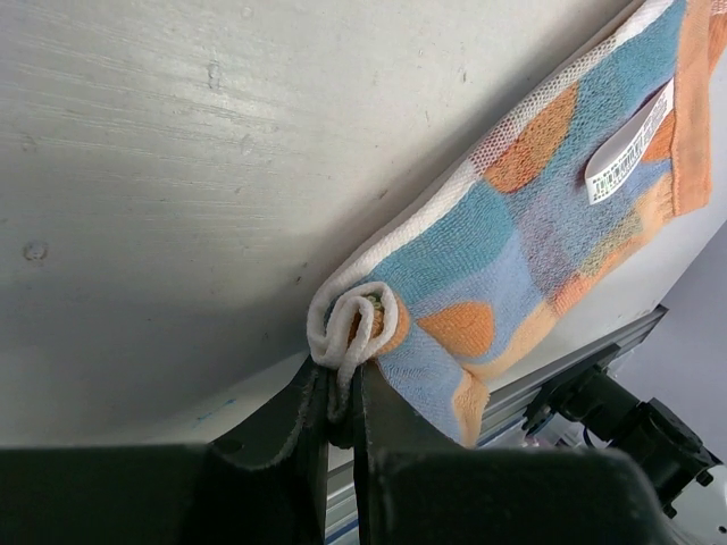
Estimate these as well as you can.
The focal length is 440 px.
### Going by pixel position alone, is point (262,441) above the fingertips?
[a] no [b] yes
a

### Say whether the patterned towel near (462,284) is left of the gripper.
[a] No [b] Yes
a

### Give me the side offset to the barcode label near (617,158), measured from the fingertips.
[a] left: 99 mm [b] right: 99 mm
b

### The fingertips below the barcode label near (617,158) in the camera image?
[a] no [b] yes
b

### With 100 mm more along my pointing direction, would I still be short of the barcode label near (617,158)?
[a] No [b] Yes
a

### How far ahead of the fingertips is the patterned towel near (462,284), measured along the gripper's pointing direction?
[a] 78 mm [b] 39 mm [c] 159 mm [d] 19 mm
d

